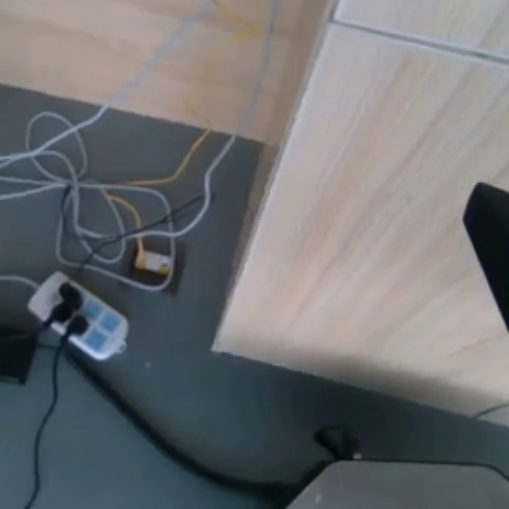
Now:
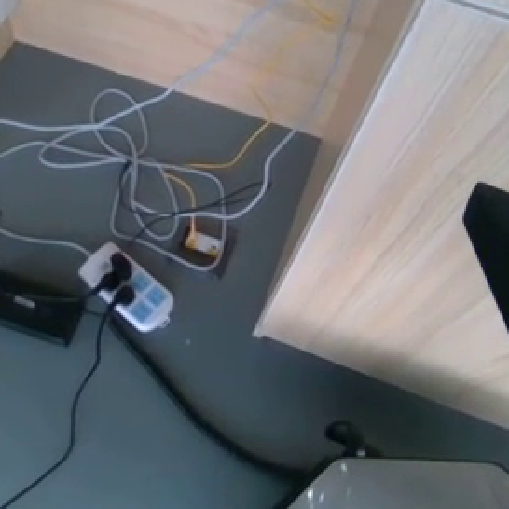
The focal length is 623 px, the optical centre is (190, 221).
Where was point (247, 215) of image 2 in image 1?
[194, 229]
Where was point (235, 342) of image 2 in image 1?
[195, 360]
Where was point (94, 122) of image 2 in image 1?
[30, 148]
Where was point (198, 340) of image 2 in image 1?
[157, 362]
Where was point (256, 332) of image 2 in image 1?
[214, 348]
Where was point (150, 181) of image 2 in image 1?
[93, 204]
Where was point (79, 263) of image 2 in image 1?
[27, 297]
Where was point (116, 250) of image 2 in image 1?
[64, 280]
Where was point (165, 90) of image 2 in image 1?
[99, 109]
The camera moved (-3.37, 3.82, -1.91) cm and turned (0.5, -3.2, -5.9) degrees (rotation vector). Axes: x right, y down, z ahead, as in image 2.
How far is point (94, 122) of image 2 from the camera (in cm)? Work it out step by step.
Match in image 1: (30, 148)
Lens distortion: small
Without the rotation = (30, 148) rotated by (-0.5, 3.2, 5.9) degrees = (75, 140)
Parallax in x = 75 - 94 = -19 px
Pixels from centre = 75 - 190 = -115 px
Depth = (focal length * move right - pixels from centre * move ahead) / parallax = (623 * (-3.37) - (-115) * (-1.91)) / (-19) = (-2099.51 - 219.65) / (-19) = -2319.16 / (-19) = 122.1 cm
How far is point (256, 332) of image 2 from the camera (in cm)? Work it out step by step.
Match in image 1: (214, 348)
Lens distortion: small
Without the rotation = (214, 348) rotated by (-0.5, 3.2, 5.9) degrees = (235, 358)
Parallax in y = 358 - 332 = 26 px
Pixels from centre = 358 - 221 = 137 px
Depth = (focal length * move down - pixels from centre * move ahead) / parallax = (623 * 3.82 - 137 * (-1.91)) / 26 = (2379.86 - (-261.67)) / 26 = 2641.53 / 26 = 101.6 cm
